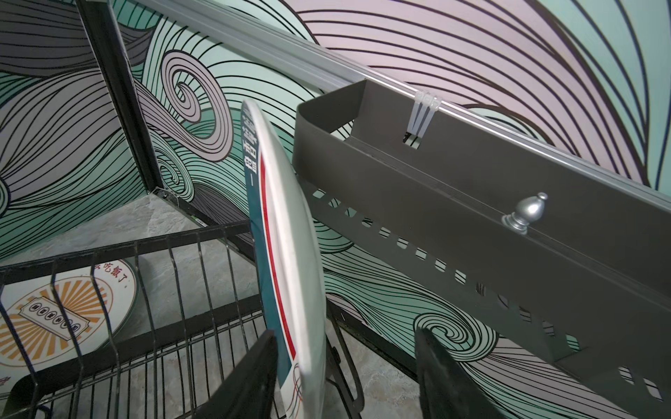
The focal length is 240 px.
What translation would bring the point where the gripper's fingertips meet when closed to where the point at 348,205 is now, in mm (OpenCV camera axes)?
(3, -51, 51)

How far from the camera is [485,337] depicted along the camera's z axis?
1.194ft

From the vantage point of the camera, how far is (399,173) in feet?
0.389

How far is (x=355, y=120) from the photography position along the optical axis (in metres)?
0.245

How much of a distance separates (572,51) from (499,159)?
8.7 cm

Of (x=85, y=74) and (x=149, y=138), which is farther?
(x=149, y=138)

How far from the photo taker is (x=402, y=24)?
220 mm

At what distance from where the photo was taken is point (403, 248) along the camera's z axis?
0.470ft

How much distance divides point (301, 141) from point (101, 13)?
1.683 feet

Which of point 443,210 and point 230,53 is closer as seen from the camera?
point 443,210

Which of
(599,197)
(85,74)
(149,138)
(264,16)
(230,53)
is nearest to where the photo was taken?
(599,197)

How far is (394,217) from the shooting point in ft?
0.436

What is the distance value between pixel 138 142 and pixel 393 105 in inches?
22.99

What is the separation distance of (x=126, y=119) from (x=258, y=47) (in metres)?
0.413

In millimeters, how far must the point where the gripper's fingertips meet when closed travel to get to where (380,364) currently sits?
391

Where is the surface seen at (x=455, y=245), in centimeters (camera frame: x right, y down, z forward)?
(5.7, 1.9, 12.3)

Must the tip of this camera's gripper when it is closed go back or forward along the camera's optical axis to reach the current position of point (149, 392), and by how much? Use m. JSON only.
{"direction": "back", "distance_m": 0.035}

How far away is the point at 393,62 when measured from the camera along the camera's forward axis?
0.238 metres

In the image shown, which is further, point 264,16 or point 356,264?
point 356,264

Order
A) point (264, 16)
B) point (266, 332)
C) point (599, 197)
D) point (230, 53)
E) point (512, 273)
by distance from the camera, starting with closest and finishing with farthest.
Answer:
point (266, 332)
point (512, 273)
point (599, 197)
point (264, 16)
point (230, 53)

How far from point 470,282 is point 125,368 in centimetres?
41.8

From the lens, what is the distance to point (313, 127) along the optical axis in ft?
0.427

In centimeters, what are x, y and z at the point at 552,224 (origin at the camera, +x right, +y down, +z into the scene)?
(18.2, 1.5, 20.7)

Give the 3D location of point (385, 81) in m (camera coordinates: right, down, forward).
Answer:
(0.039, -0.110, 0.221)

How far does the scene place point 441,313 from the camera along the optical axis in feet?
1.254

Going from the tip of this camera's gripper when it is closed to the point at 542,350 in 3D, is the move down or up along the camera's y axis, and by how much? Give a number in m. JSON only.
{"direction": "down", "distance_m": 0.024}

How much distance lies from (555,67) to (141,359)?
0.571m
